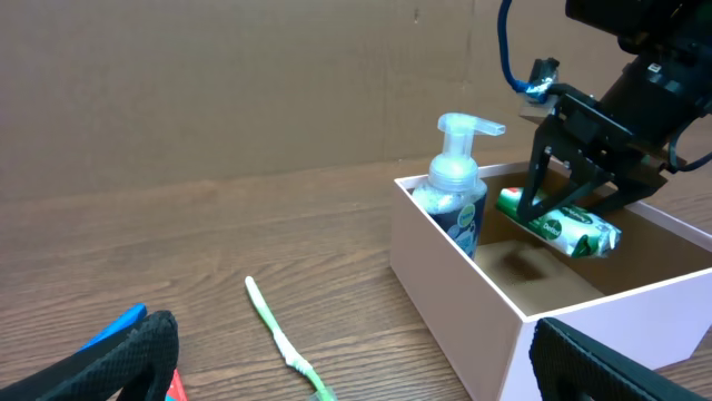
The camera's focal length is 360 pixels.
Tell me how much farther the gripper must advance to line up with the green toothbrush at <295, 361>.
about 12.3 cm
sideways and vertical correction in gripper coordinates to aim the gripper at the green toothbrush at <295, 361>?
left: 4.7 cm; down: 15.9 cm
